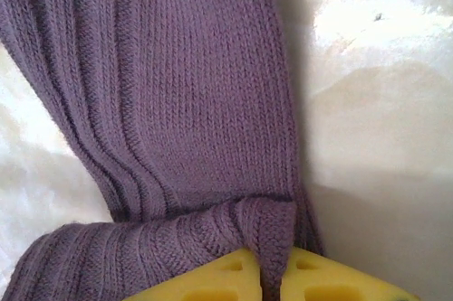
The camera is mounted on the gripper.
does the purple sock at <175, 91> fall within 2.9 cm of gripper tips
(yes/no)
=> no
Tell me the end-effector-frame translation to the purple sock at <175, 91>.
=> left 2.4 cm / up 4.2 cm / forward 1.7 cm
